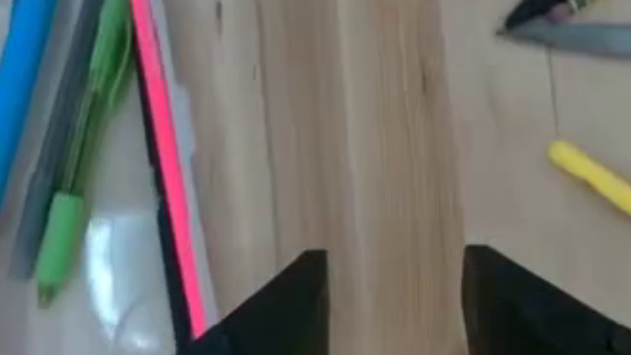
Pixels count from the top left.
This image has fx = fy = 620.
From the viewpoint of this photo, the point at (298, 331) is 3in away.
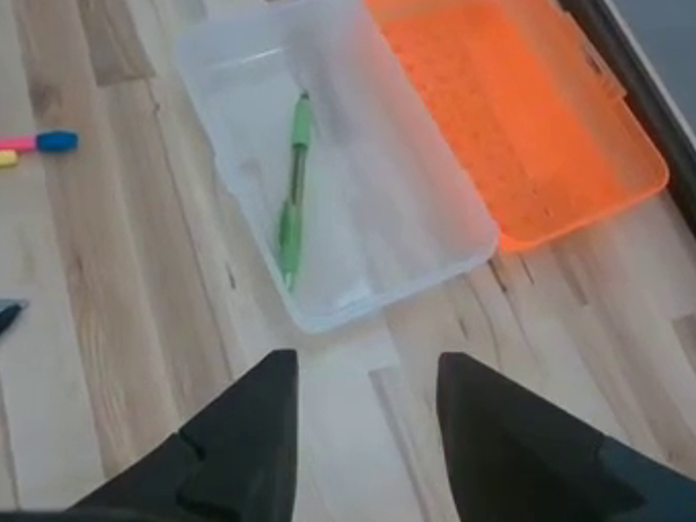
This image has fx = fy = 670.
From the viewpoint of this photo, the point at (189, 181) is 16in away.
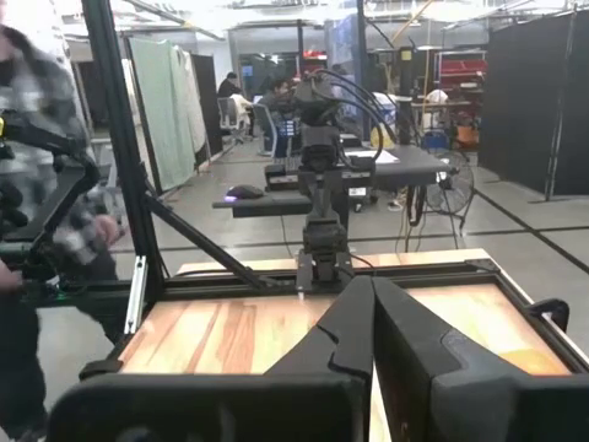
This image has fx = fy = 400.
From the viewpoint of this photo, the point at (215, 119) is 212in away.
